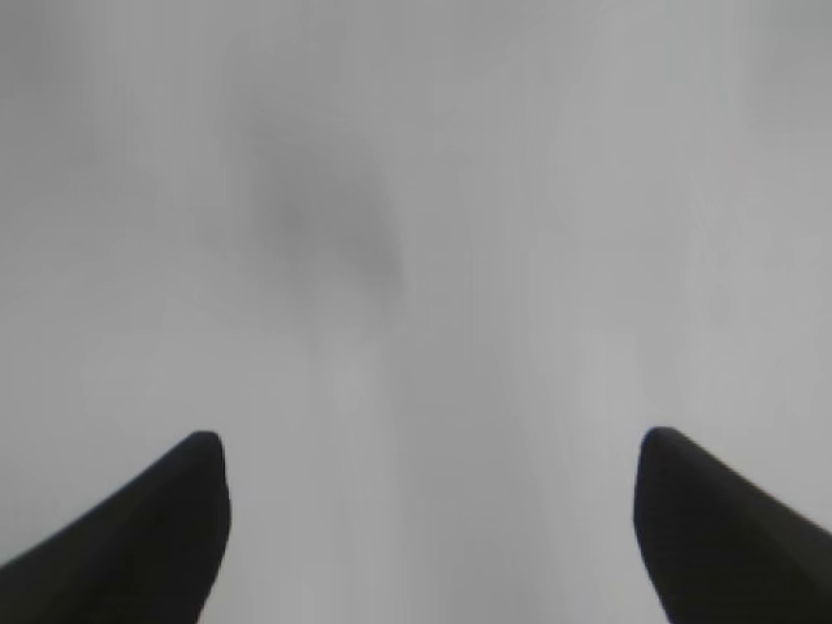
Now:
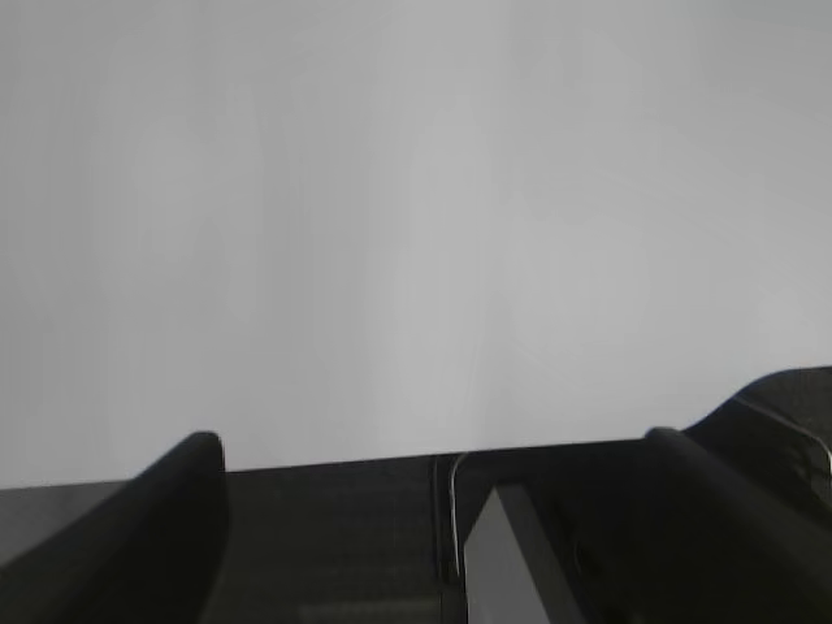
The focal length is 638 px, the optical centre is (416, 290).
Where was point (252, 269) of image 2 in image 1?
out of view
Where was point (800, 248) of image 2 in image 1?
out of view
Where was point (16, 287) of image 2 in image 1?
out of view
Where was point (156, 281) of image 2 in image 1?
out of view
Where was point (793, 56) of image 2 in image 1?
out of view
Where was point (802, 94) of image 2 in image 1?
out of view
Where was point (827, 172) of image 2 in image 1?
out of view
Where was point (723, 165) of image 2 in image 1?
out of view
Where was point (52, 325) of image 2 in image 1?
out of view
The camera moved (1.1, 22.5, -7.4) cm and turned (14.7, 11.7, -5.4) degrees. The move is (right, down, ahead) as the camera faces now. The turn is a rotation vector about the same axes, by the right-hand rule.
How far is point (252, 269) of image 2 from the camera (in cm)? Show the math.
In image 1: out of view, so can't triangulate
Estimated depth ≈ 29.8 cm
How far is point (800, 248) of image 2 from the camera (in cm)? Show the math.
In image 1: out of view, so can't triangulate
Estimated depth ≈ 29.6 cm
